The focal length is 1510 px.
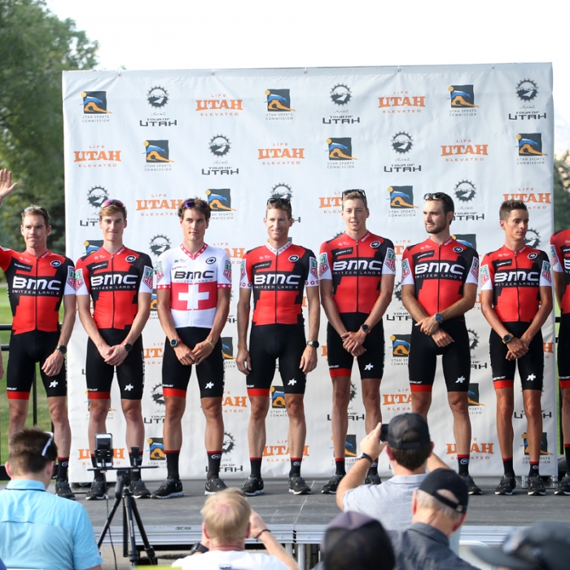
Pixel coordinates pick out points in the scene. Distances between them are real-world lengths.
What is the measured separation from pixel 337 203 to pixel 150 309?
1775mm

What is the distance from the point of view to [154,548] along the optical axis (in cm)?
857

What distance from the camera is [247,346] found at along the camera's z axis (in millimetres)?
11641

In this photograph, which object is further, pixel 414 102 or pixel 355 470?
pixel 414 102

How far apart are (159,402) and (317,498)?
225 centimetres

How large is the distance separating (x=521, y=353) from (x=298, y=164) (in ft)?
8.56

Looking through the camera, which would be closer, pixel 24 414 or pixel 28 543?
pixel 28 543

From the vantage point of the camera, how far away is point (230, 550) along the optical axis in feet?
14.1

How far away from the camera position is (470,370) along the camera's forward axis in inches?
420

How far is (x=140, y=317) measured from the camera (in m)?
10.4

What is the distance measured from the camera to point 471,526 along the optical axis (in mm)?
8250

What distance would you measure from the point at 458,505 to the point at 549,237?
7.71 metres

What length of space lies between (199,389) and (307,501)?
4.95ft

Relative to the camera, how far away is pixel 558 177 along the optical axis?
65.9 m

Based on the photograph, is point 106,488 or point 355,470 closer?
point 355,470

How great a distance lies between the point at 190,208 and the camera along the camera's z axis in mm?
10508

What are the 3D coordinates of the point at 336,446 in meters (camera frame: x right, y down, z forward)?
(0.36, 1.12, 10.41)

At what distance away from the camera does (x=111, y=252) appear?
10.7m

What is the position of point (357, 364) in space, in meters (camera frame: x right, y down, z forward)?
(0.54, 0.59, 11.17)

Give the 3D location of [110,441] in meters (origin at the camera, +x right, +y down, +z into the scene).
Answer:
(-0.90, 0.81, 7.77)

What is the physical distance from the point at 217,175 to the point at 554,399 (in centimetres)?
311
